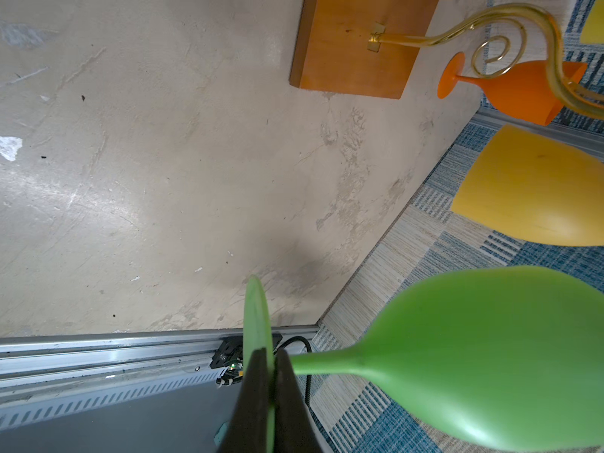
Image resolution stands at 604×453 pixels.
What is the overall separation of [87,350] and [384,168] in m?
0.57

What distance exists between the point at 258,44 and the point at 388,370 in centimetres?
26.8

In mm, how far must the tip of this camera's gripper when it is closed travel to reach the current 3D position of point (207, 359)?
458

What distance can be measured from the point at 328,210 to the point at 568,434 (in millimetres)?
387

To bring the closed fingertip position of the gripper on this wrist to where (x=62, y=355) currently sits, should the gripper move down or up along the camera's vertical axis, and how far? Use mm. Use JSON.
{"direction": "down", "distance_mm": 94}

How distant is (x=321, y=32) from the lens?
0.845ft

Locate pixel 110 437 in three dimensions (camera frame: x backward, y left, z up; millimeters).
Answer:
(-398, 323, -334)

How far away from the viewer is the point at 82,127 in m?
0.18

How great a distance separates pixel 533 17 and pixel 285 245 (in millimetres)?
365

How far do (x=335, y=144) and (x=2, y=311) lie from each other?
425mm

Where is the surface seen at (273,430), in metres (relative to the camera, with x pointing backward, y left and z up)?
(-0.064, 0.007, -0.048)

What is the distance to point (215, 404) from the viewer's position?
600mm

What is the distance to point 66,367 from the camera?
27.8 centimetres

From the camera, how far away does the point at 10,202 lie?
16.8cm

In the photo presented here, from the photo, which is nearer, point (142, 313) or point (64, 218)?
point (64, 218)

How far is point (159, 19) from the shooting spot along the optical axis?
177 millimetres

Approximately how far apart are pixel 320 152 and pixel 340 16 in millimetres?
157

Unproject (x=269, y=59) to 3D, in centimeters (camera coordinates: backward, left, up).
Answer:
(-25.5, 3.4, 16.1)

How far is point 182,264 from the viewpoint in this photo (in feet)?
1.04

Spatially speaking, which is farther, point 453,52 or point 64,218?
point 453,52

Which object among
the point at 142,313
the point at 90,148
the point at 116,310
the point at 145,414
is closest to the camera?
the point at 90,148

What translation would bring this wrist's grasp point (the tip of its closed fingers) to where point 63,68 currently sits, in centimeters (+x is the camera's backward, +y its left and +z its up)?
(-5.9, 15.3, 15.1)

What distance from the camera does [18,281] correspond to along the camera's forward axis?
198 mm

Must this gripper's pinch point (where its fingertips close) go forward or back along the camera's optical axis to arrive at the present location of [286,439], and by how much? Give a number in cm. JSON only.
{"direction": "back", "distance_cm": 3.3}

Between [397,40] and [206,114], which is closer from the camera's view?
[206,114]

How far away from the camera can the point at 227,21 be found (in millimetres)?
210

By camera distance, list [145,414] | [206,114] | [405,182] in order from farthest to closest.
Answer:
1. [405,182]
2. [145,414]
3. [206,114]
